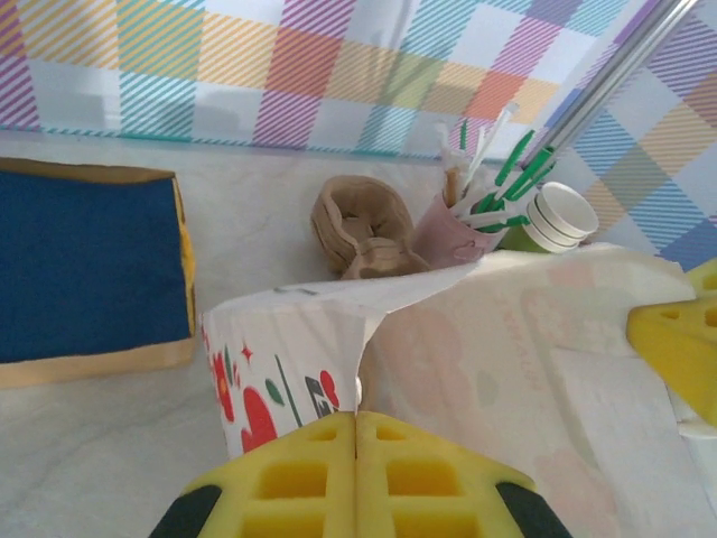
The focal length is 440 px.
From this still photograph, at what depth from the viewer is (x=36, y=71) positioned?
0.482 m

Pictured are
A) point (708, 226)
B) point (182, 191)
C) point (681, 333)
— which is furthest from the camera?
point (708, 226)

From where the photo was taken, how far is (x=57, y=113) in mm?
526

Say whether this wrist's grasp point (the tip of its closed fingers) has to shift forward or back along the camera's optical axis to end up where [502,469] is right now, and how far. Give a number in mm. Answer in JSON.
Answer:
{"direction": "back", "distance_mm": 26}

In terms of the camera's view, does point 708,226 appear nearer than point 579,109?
Yes

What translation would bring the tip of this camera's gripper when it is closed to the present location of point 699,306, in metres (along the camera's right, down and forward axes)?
(0.110, -0.024, 0.046)

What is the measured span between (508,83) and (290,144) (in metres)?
0.382

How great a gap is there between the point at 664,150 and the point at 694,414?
742mm

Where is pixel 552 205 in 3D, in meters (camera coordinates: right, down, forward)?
(0.260, -0.084, 0.568)

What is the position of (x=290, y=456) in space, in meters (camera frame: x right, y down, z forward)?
(-0.010, 0.030, 0.071)

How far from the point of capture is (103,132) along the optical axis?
0.566 m

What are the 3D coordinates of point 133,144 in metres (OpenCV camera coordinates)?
(-0.284, -0.164, 0.568)

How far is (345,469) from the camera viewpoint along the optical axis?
0.219ft

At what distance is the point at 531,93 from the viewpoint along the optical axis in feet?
2.547

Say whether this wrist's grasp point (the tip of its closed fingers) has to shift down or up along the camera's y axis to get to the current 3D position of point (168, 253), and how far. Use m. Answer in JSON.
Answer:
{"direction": "up", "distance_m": 0.052}

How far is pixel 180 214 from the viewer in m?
0.467

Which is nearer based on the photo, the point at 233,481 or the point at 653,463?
the point at 233,481

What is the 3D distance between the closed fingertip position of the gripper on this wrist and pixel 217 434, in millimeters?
344

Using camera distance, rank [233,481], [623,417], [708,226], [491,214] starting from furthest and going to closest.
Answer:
[708,226]
[491,214]
[623,417]
[233,481]

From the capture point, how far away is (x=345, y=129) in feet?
2.295

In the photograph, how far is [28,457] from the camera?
0.335m

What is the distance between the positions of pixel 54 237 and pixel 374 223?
341mm

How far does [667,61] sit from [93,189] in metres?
0.873

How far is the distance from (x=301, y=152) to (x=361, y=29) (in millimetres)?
199

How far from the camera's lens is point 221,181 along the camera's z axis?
0.575 meters

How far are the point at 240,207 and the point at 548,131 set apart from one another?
656 mm

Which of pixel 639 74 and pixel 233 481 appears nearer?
pixel 233 481
